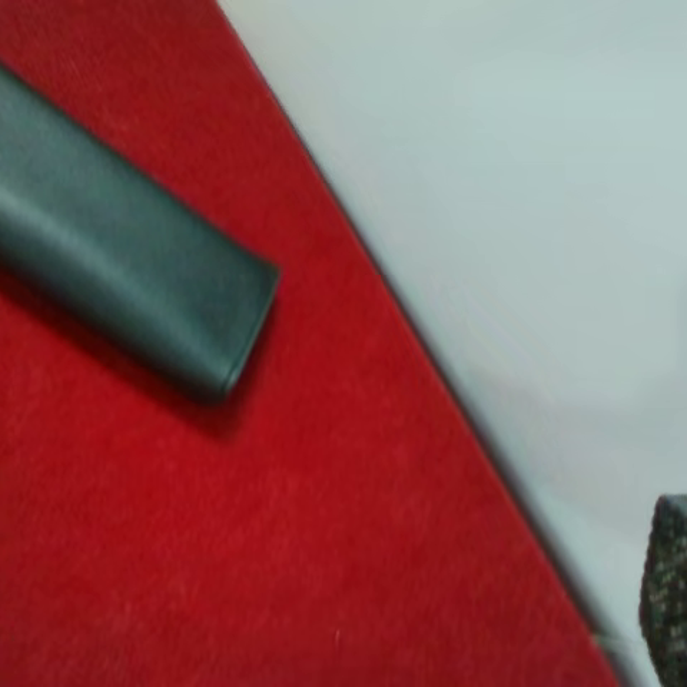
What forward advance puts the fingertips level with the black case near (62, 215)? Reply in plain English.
0.242 metres ahead.
